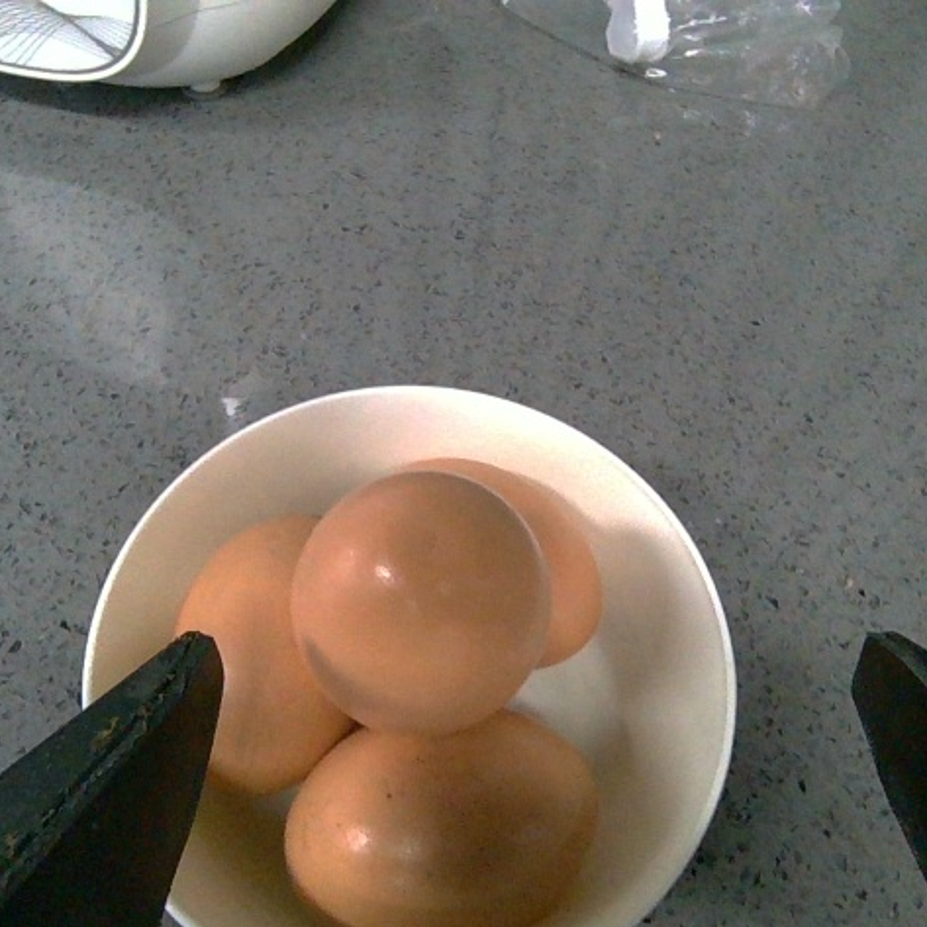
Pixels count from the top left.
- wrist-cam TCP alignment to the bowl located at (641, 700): Right by 1 inch, down by 2 inches.
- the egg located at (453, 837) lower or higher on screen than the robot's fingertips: Lower.
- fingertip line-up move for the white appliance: Left by 5 inches, up by 3 inches.
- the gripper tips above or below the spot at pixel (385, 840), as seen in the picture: Above.
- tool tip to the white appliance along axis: 9 inches.
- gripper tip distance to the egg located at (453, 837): 2 inches.
